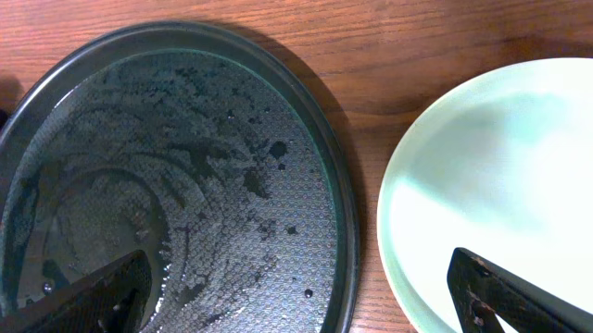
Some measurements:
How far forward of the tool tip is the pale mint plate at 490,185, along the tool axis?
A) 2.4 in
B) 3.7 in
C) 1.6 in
B
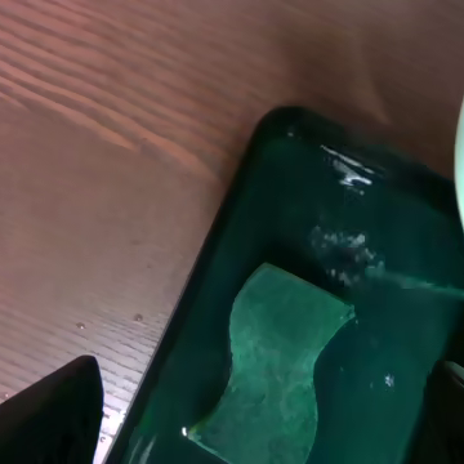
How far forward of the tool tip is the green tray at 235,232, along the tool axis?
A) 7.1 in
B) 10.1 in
A
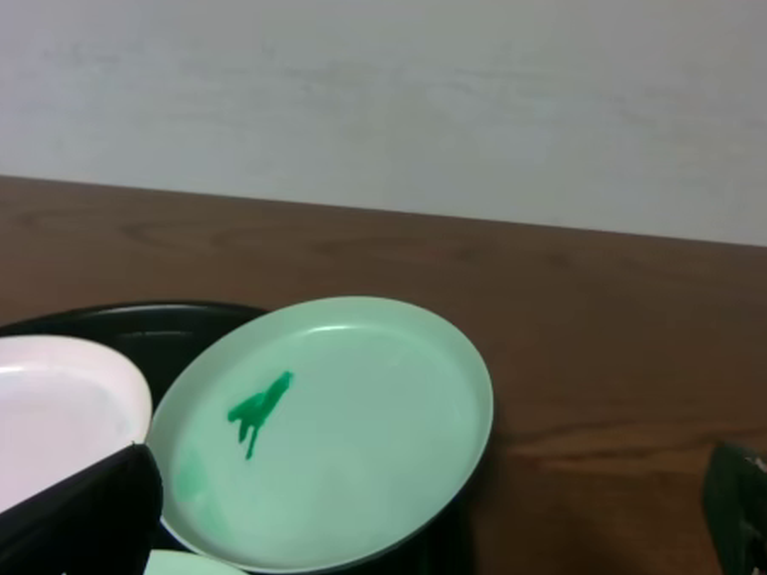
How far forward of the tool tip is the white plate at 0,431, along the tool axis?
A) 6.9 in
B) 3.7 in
A
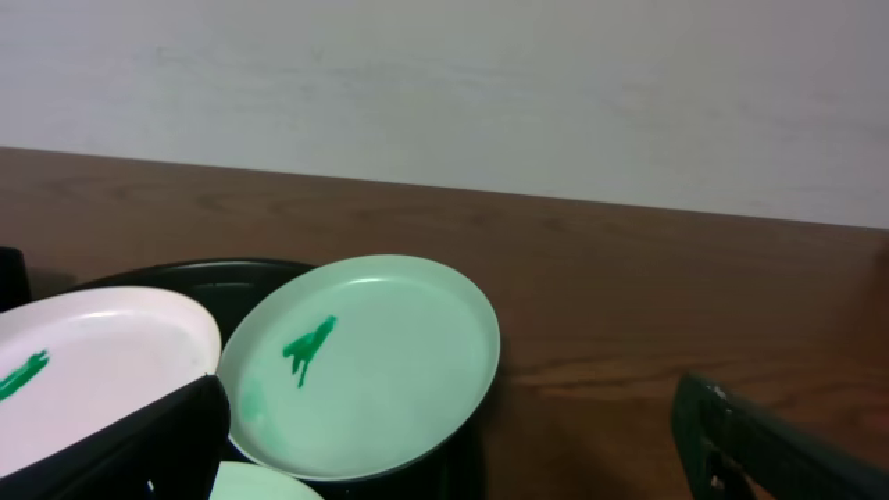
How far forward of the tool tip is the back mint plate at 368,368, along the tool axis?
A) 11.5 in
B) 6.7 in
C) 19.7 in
B
